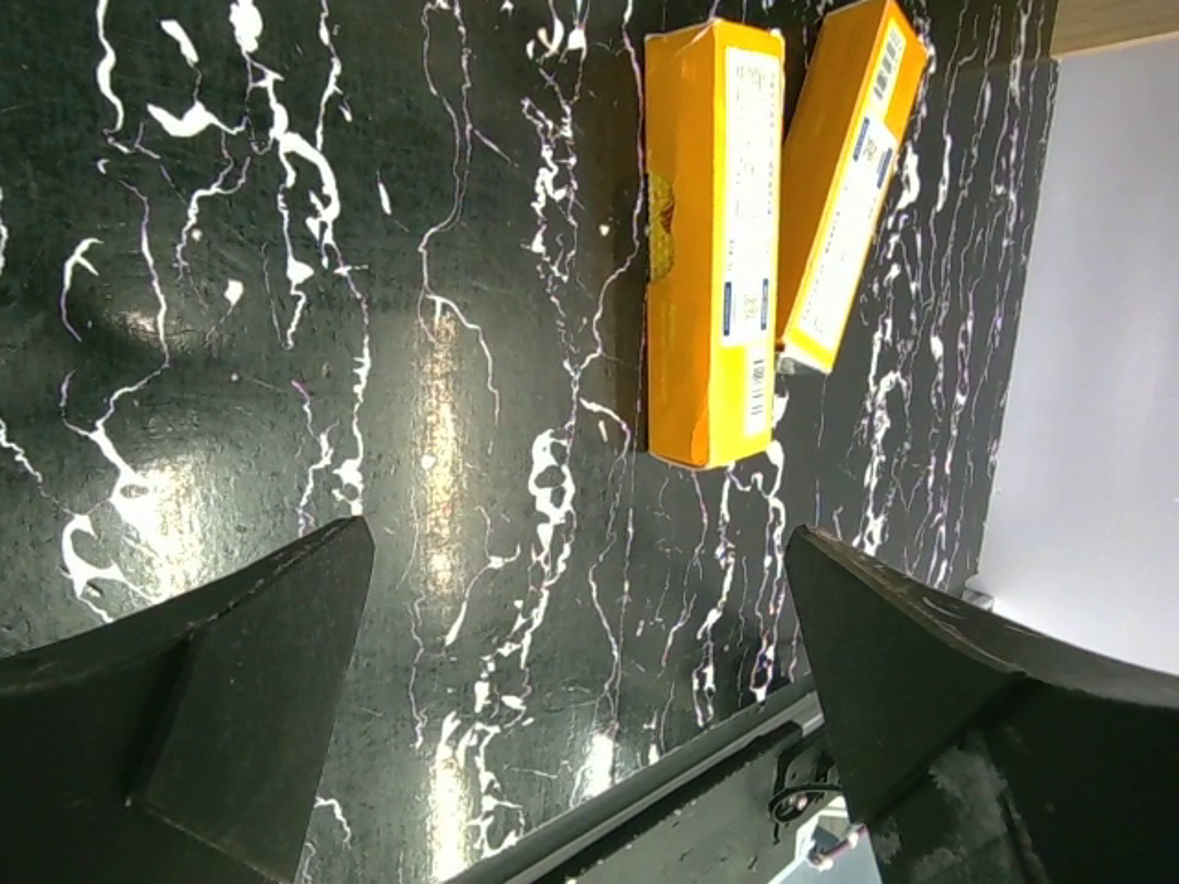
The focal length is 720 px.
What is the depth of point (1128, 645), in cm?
69.5
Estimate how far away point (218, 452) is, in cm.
22.3
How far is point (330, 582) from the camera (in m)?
0.125
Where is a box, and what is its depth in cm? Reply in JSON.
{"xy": [713, 74], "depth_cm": 28.3}
